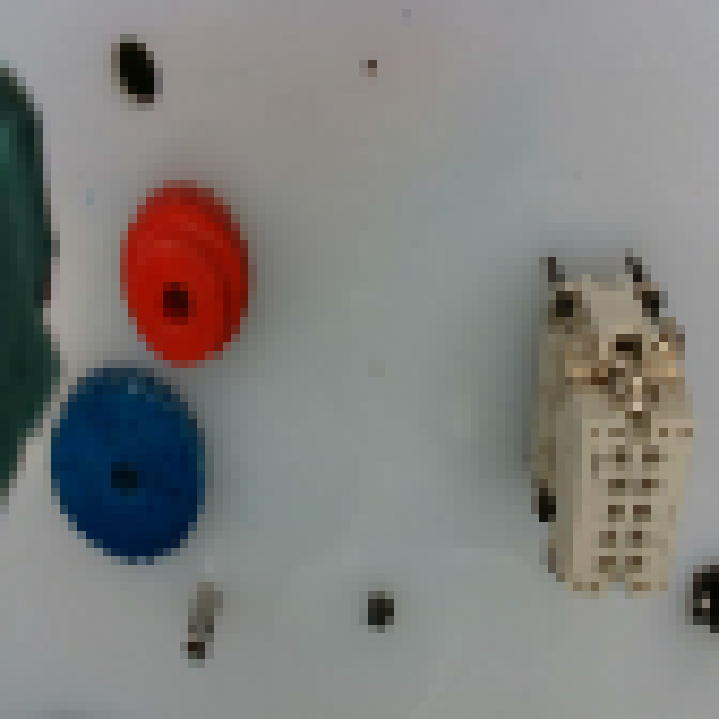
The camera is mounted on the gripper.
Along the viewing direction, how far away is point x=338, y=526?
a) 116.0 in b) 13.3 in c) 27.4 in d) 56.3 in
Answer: b
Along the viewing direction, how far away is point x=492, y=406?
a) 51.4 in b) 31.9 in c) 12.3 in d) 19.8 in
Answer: c
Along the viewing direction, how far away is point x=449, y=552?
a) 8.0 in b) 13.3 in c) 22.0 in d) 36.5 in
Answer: b
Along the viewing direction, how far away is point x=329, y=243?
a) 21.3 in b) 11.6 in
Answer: b
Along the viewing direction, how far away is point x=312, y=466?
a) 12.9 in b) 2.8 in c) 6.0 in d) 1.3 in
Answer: a
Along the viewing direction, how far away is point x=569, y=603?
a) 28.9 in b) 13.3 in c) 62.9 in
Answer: b
